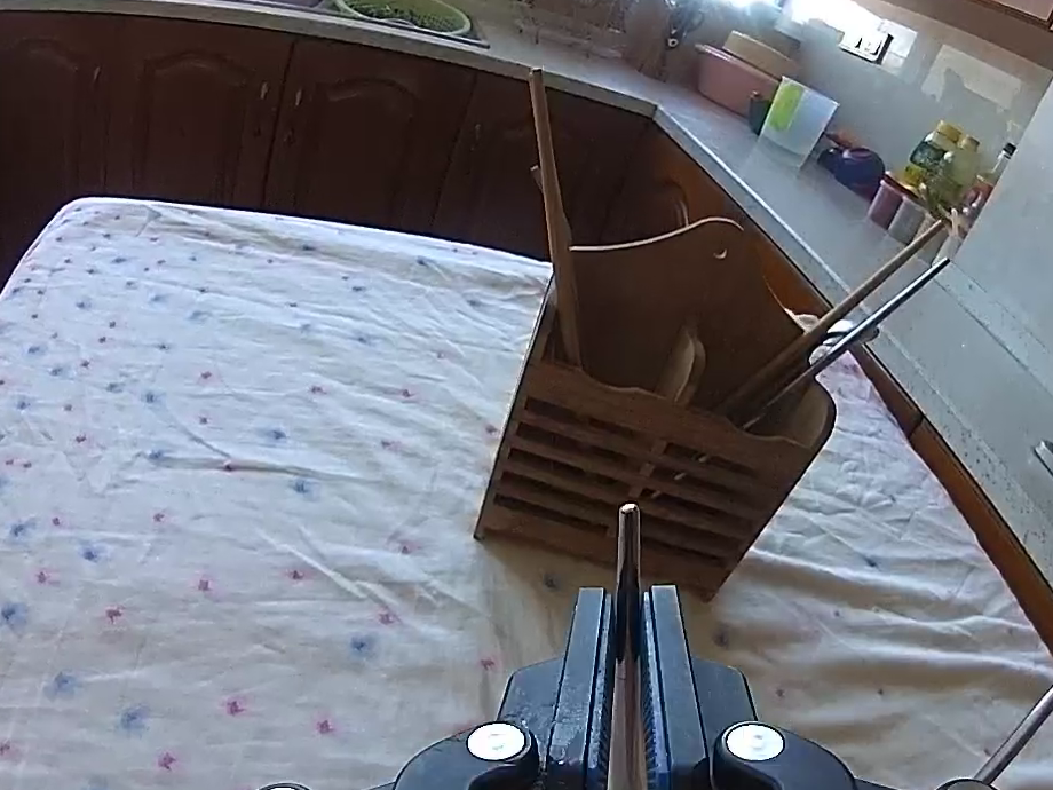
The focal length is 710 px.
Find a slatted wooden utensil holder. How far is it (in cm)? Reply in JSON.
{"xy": [592, 443], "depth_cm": 33.4}
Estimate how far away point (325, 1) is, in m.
1.203
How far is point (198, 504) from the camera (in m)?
0.307
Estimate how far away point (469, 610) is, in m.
0.330
